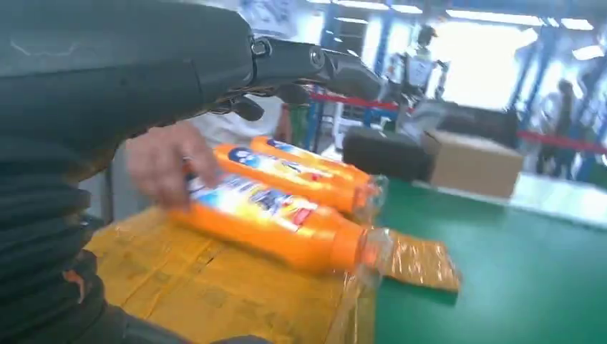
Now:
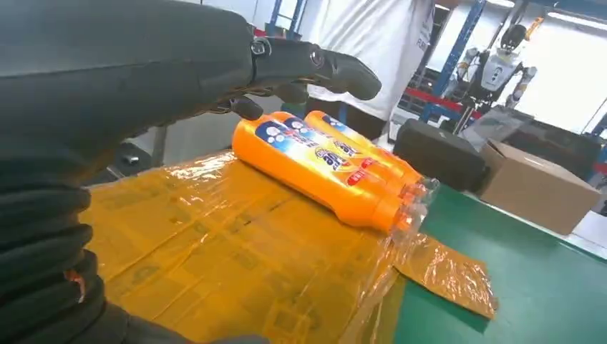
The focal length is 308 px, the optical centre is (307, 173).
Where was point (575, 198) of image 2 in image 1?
[504, 165]
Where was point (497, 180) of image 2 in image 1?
[439, 164]
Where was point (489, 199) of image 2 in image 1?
[436, 182]
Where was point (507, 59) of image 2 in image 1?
[426, 57]
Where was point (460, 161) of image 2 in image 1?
[403, 155]
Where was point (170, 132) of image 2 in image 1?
[114, 189]
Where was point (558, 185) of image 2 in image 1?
[490, 157]
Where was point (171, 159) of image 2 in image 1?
[121, 217]
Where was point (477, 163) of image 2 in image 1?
[418, 154]
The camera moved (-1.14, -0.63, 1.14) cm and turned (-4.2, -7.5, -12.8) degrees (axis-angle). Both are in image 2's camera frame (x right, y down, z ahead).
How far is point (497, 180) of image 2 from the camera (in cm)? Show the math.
In image 1: (439, 164)
Lens distortion: small
Corrected for the turn = (439, 164) rotated by (4.2, 7.5, 12.8) degrees = (491, 176)
Shift in x = 491 - 497 = -6 px, too small to triangulate
Estimated depth: about 73.2 cm
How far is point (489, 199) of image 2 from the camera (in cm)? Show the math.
In image 1: (436, 182)
Lens distortion: small
Corrected for the turn = (436, 182) rotated by (4.2, 7.5, 12.8) degrees = (483, 194)
Shift in x = 483 - 489 = -6 px, too small to triangulate
Estimated depth: about 74.8 cm
